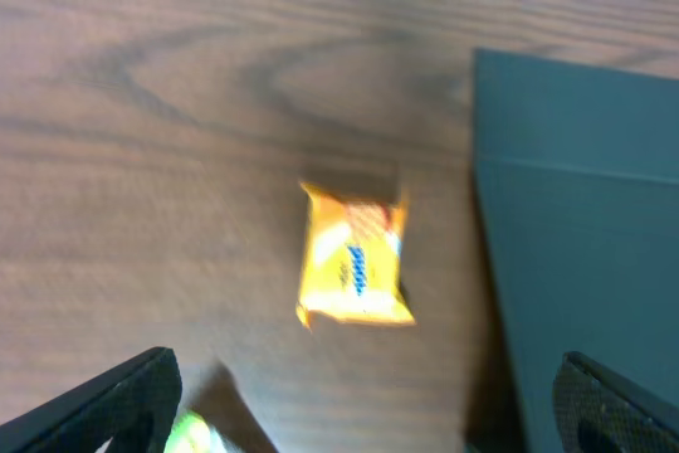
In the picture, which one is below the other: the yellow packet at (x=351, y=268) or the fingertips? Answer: The fingertips appear below the yellow packet at (x=351, y=268) in the picture.
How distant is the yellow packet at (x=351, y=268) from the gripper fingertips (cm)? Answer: 11.6 cm from the fingertips.
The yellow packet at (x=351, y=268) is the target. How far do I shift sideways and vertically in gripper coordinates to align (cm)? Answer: Move the gripper 0.6 cm to the left and 3.9 cm down.
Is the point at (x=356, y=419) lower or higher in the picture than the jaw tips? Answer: In the picture, the point at (x=356, y=419) appears lower than the jaw tips.
